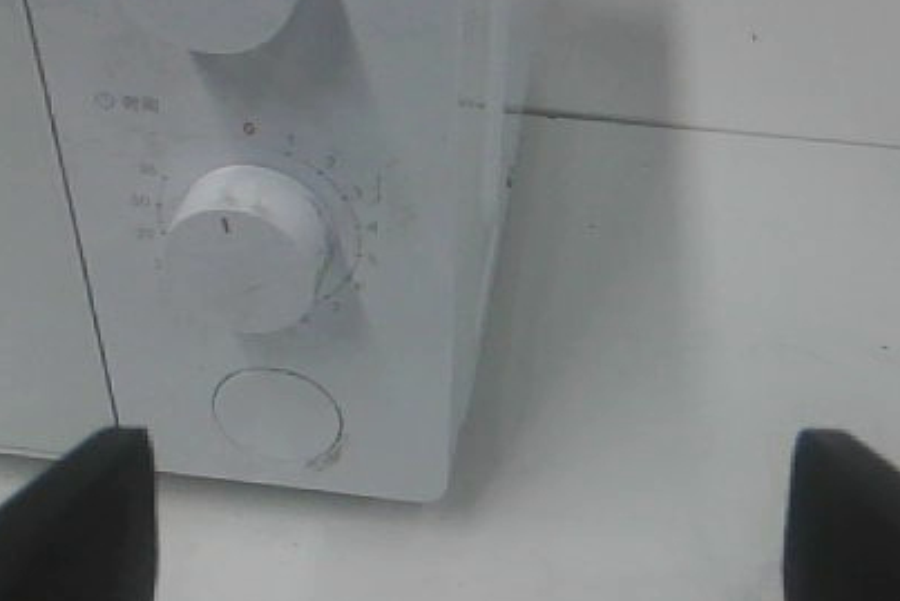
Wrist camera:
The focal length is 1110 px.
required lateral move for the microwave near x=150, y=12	Left.
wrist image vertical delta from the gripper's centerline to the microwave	Up by 3.2 cm.
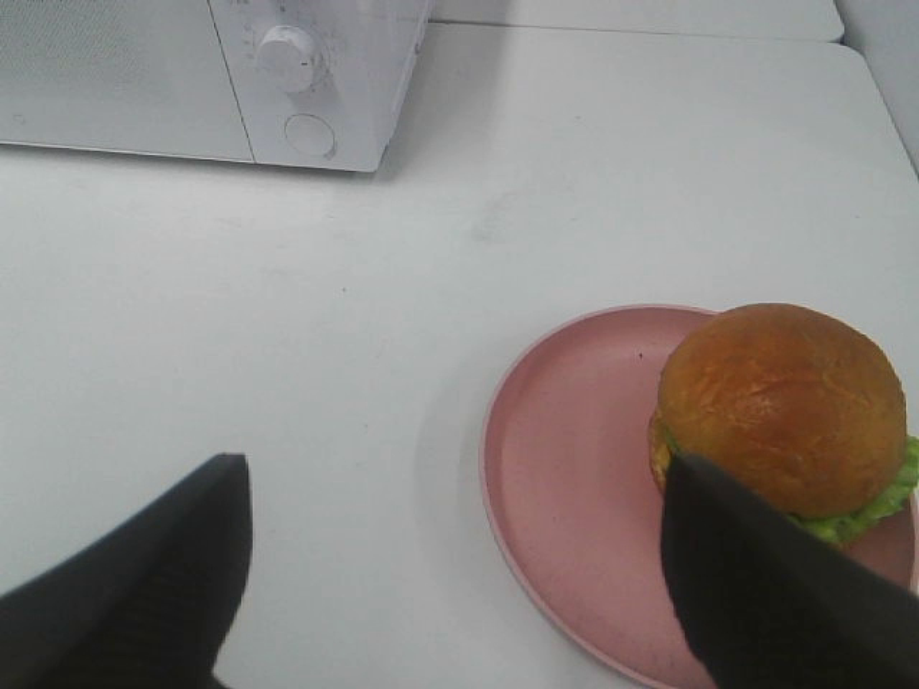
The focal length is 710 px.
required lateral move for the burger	Right.
